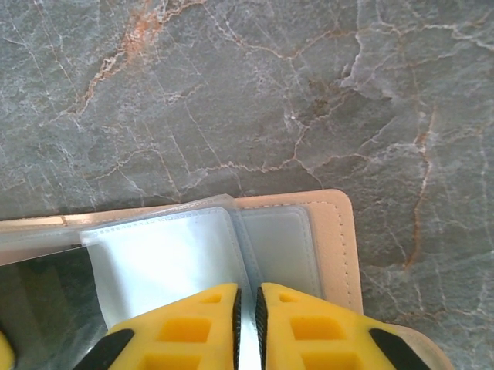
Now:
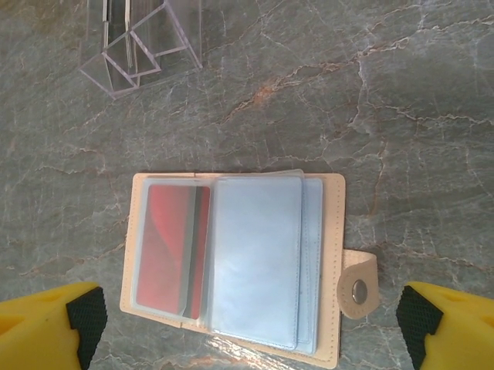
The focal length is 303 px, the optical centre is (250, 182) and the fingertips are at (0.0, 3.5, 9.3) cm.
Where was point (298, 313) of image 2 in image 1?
out of view
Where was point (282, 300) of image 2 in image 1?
out of view
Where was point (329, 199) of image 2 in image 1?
[324, 241]
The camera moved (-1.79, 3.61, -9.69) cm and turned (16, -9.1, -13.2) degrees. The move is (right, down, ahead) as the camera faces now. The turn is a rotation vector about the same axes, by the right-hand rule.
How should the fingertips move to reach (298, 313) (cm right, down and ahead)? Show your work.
Same point in image 1: out of view, so can't triangulate
Estimated depth ≈ 16.4 cm
Right of the camera = (x − centre x) × depth / focal length = (298 − 250) × 16.4 / 303 = 2.6 cm
Down from the camera = (y − centre y) × depth / focal length = (313 − 182) × 16.4 / 303 = 7.1 cm
From the fingertips = (right, down, depth) − fingertips = (2.6, 7.1, 16.4) − (0.0, 3.5, 9.3) = (2.6, 3.6, 7.1) cm
Between the fingers? no
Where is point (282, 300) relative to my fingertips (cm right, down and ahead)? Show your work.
Same point in image 1: out of view, so can't triangulate
Estimated depth ≈ 16.9 cm
Right of the camera = (x − centre x) × depth / focal length = (282 − 250) × 16.9 / 303 = 1.8 cm
Down from the camera = (y − centre y) × depth / focal length = (300 − 182) × 16.9 / 303 = 6.6 cm
From the fingertips = (right, down, depth) − fingertips = (1.8, 6.6, 16.9) − (0.0, 3.5, 9.3) = (1.8, 3.1, 7.6) cm
Between the fingers? no
